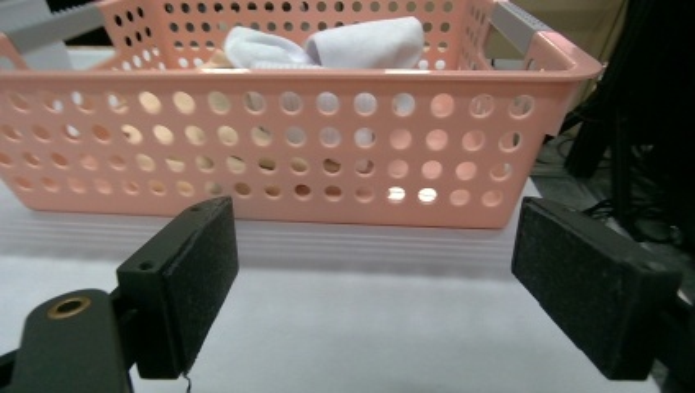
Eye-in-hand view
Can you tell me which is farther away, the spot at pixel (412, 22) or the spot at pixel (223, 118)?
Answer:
The spot at pixel (412, 22)
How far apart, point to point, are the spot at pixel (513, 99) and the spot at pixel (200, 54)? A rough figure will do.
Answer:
295mm
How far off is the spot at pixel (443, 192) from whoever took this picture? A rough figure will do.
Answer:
166mm
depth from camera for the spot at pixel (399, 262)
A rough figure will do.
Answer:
166mm
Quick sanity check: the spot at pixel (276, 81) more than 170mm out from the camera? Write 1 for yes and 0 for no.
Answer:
0
